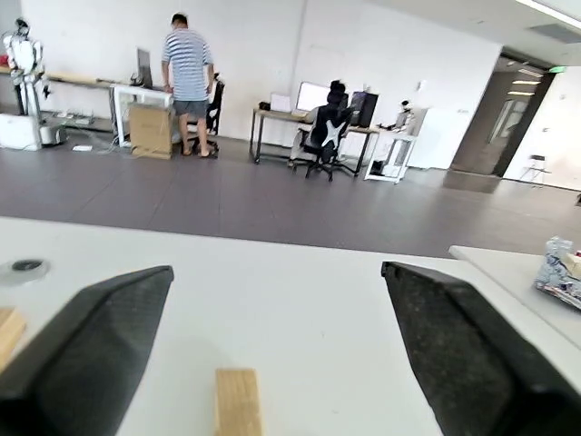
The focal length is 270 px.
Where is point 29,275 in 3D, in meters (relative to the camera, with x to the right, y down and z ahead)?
(-0.277, 0.036, 0.297)

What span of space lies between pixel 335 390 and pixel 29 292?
0.31m

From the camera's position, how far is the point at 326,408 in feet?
0.72

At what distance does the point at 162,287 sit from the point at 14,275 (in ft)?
1.06

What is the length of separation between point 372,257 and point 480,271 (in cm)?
19.3

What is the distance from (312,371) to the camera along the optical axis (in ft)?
0.81

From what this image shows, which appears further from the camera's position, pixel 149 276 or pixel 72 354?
pixel 149 276

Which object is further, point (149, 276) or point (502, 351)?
point (149, 276)

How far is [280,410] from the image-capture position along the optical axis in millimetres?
213

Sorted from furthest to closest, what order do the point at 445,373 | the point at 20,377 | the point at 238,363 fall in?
the point at 238,363 → the point at 445,373 → the point at 20,377

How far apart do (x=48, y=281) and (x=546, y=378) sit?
15.30 inches

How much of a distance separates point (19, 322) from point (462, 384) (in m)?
0.33

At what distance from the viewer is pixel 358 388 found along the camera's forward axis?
238 millimetres

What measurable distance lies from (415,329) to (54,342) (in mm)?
85

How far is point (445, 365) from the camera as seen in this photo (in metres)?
0.07

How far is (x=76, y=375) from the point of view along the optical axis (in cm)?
5.2

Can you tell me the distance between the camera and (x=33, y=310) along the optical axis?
0.26 meters

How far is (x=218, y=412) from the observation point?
0.598 ft

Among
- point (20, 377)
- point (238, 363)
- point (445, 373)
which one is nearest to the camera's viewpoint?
point (20, 377)

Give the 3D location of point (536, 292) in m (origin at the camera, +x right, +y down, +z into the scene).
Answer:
(0.394, 0.077, 0.431)

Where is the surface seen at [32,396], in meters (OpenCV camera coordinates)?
(-0.040, 0.024, 0.042)

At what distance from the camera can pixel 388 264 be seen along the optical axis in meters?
0.10

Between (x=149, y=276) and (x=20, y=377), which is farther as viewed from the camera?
(x=149, y=276)
